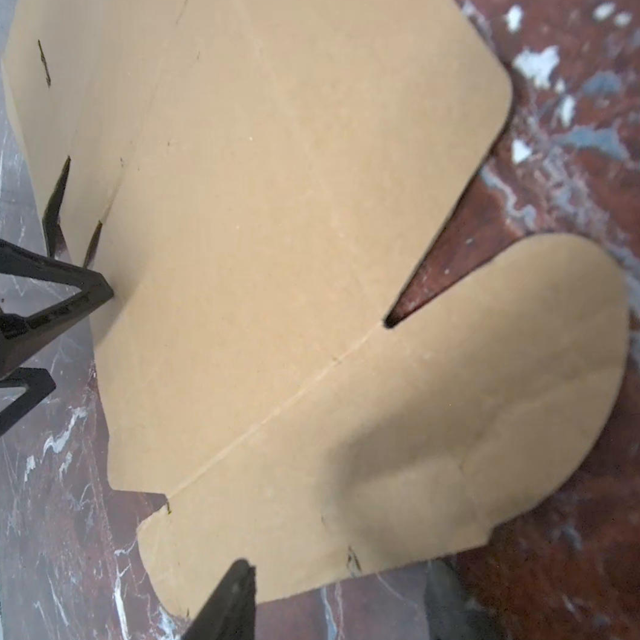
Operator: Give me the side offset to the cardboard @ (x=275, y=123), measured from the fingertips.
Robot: Left: 17 mm.
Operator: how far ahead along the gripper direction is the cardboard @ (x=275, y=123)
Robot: ~86 mm.
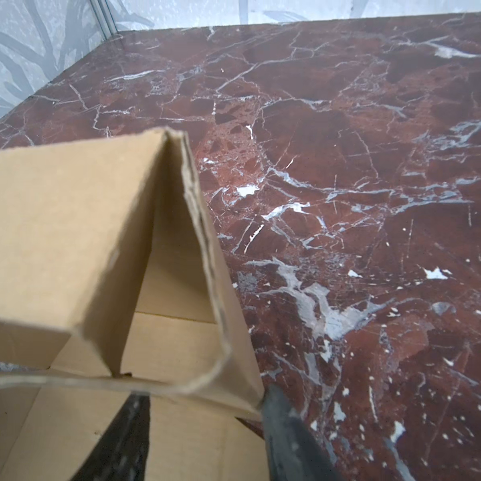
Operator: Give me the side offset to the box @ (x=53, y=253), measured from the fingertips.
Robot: Left: 29 mm.
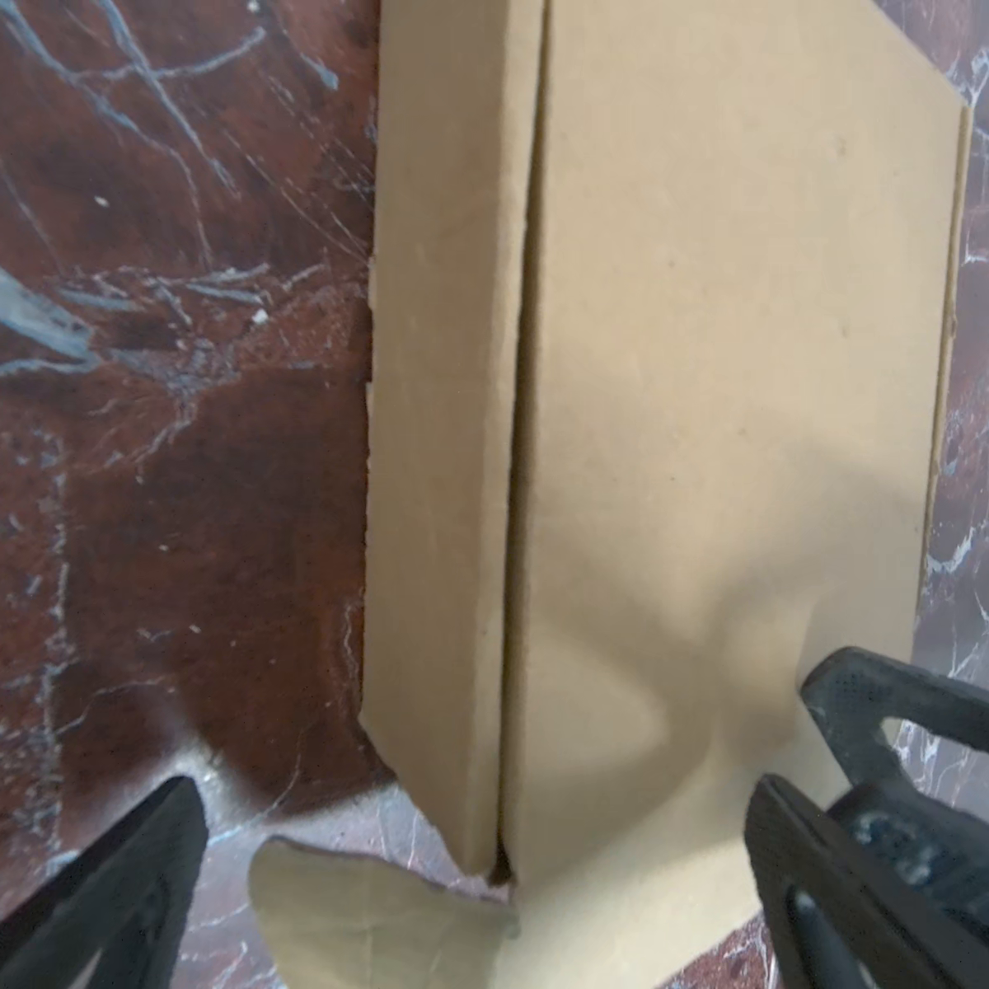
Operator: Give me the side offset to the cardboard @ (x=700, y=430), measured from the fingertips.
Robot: Right: 42 mm.
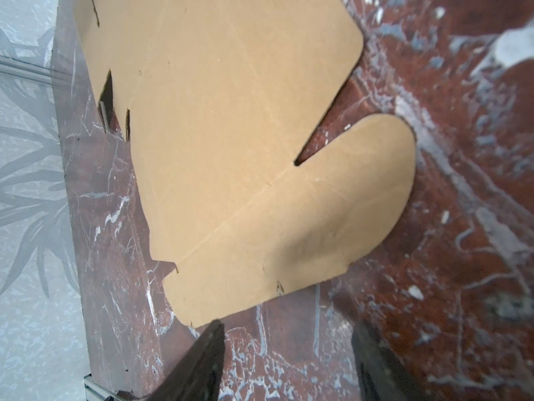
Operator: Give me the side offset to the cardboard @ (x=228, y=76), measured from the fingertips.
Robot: Left: 32 mm.
